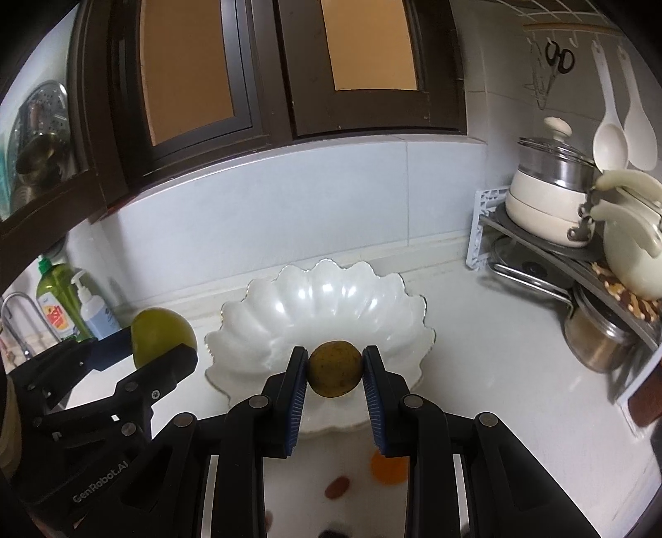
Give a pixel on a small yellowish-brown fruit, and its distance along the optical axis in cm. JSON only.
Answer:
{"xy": [335, 368], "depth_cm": 10.7}

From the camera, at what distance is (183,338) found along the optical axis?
12.9cm

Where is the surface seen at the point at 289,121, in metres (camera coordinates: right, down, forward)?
(-0.077, -0.277, 0.365)

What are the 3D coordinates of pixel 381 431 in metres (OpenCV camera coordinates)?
(0.015, 0.047, 0.071)

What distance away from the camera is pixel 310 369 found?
109 millimetres

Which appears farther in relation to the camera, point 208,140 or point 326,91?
point 208,140

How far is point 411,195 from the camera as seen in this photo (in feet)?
1.369

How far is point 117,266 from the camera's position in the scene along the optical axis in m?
0.361

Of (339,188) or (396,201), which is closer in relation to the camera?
(339,188)

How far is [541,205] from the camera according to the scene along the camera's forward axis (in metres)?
0.264

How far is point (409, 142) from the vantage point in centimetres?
36.1

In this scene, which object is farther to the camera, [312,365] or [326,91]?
[326,91]

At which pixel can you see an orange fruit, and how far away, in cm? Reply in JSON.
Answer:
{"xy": [388, 468], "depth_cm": 19.0}

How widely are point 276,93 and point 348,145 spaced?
0.524 ft

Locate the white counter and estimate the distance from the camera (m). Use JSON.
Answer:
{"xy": [497, 373], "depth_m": 0.277}

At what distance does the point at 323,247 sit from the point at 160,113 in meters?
0.465

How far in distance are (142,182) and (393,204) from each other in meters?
0.500

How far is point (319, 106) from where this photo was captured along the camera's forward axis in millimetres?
358

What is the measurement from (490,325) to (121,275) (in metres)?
0.669

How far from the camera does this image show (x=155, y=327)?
11.8cm
